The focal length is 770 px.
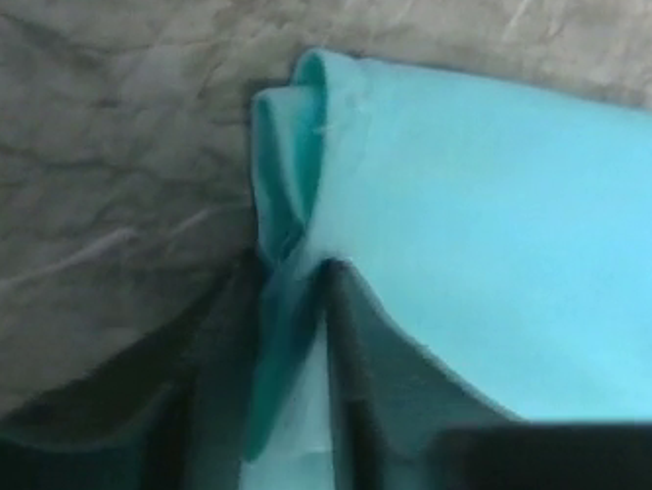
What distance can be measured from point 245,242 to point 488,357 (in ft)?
0.242

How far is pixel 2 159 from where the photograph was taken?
124 millimetres

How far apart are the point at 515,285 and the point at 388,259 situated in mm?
39

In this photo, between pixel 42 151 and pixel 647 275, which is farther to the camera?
pixel 647 275

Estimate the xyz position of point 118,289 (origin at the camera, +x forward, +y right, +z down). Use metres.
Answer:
(0.142, -0.038, 0.008)

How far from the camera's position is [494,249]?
178 millimetres

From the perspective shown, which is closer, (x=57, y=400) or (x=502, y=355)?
(x=57, y=400)

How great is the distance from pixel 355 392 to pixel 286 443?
90mm

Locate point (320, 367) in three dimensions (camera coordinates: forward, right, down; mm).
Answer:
(163, -1, 25)

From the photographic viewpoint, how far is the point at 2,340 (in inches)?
5.33

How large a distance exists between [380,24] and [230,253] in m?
0.054

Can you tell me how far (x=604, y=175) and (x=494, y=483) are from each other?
0.167 meters

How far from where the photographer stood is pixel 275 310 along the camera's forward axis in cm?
15.2

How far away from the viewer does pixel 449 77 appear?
0.517 ft

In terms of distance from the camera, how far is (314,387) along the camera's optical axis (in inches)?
6.51

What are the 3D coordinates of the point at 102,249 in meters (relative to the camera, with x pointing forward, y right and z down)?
(0.138, -0.040, 0.001)

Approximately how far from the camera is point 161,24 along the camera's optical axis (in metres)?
0.128

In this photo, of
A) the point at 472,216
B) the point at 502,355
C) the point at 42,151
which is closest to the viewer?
the point at 42,151

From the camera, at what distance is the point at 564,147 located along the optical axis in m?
0.177

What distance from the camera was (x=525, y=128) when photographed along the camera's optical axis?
6.69 inches

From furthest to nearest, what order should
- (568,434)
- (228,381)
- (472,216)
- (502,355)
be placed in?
(502,355) > (472,216) > (228,381) > (568,434)

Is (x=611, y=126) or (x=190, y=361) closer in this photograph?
(x=190, y=361)

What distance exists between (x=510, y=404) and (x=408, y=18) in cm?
10.5
